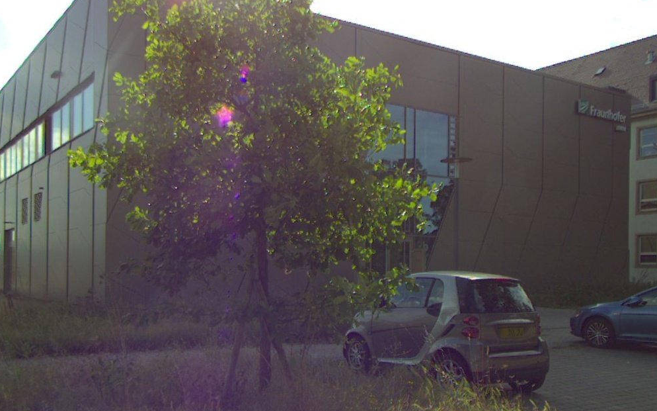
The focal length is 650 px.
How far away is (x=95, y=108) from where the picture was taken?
6277 mm

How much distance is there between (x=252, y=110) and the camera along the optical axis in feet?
19.9

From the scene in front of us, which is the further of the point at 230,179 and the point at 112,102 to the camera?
the point at 112,102

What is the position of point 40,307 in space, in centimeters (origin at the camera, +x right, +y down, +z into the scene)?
(-580, 195, 1234)

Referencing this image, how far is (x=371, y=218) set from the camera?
6792 mm

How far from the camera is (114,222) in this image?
60.4ft

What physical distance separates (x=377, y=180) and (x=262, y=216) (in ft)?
4.85

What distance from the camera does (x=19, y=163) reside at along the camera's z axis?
27038 millimetres

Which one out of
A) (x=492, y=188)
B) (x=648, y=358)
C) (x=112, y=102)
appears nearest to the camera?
(x=112, y=102)

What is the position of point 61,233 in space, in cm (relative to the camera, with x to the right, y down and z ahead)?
(-916, 88, 2137)

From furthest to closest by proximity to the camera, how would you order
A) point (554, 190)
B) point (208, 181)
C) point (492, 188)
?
point (554, 190), point (492, 188), point (208, 181)

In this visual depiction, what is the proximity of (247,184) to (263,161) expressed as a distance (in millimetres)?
410

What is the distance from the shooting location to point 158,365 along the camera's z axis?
711 cm

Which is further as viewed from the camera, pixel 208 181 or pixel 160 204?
pixel 160 204

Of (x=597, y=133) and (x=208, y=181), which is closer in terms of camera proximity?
(x=208, y=181)

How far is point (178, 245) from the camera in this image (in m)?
7.13

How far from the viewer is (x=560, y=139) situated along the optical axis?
32607 mm

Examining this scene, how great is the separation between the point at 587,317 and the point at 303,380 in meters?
9.97

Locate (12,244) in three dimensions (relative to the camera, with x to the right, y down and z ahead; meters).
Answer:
(-14.17, 1.60, 27.54)

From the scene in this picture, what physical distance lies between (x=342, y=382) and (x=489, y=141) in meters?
22.9

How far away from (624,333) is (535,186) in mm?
17670

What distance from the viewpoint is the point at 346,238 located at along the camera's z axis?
6780 mm

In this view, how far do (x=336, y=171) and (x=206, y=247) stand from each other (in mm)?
2122
